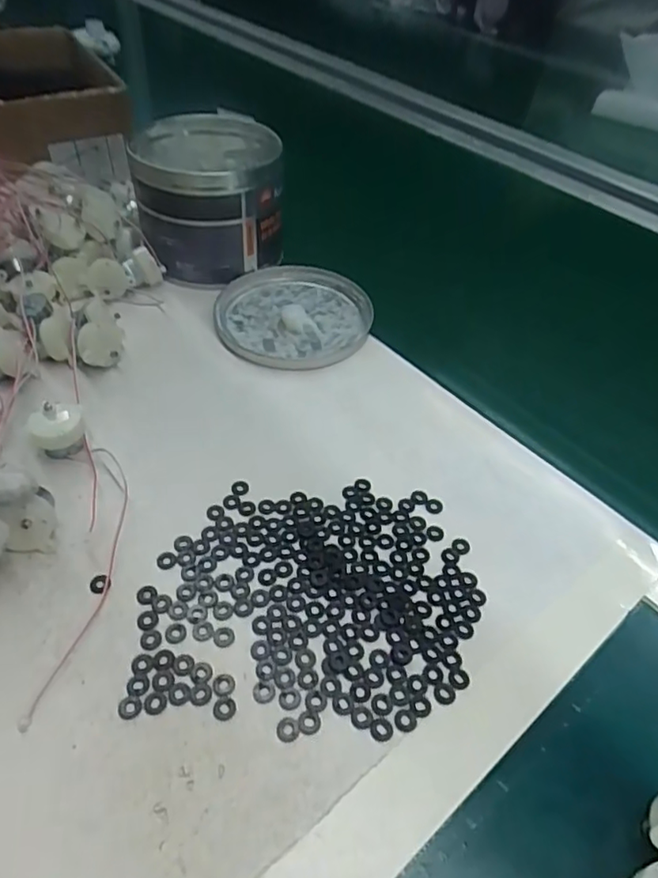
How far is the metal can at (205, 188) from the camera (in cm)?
52.8
